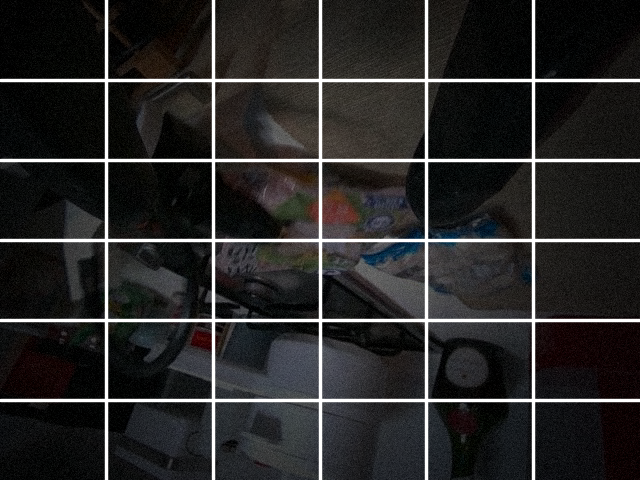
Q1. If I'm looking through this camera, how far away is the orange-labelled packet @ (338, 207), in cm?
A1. 25.8 centimetres

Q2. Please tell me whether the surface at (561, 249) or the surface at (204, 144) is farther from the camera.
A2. the surface at (561, 249)

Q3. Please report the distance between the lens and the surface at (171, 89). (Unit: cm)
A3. 37.1 centimetres

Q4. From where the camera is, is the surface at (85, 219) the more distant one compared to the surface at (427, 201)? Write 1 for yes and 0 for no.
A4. 1

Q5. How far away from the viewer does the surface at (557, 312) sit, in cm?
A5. 41.3 centimetres

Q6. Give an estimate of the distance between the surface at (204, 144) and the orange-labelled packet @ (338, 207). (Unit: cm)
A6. 8.9 centimetres

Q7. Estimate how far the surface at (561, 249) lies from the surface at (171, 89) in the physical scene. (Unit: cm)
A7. 35.2 centimetres

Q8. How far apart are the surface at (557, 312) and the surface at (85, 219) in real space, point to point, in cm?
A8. 42.6 centimetres

